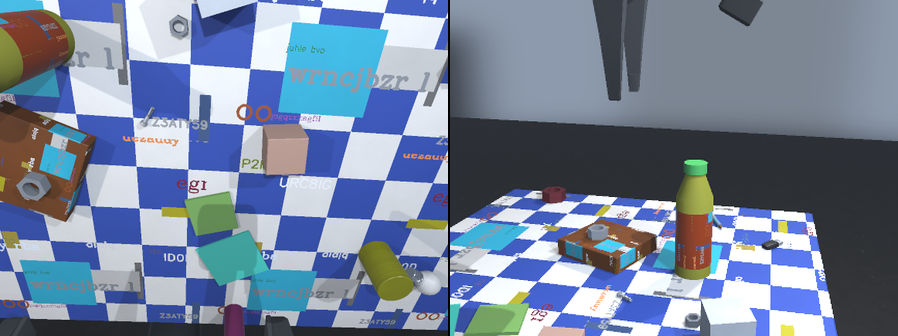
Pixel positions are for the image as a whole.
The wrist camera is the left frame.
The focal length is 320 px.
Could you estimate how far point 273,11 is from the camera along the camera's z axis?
0.961 feet

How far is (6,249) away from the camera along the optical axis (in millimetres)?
426

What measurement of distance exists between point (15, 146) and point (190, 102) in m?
0.184

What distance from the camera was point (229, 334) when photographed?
1.455 ft

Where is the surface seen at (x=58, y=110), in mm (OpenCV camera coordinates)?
(-173, -60, 336)

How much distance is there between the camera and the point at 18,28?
0.749 feet

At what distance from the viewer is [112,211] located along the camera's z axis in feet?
1.311

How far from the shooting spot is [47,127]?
323 mm

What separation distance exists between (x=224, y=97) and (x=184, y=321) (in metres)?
0.365

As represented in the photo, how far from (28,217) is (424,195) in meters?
0.494

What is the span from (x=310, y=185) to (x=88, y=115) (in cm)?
26.3

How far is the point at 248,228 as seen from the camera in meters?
0.416

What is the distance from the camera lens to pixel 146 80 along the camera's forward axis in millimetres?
322

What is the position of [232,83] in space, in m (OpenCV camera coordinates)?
(0.008, -0.086, 0.324)

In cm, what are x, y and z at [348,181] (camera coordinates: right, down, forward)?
(15.1, 1.7, 38.3)

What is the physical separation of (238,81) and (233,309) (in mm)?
336

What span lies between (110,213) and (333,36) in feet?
1.056

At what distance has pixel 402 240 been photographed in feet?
1.409
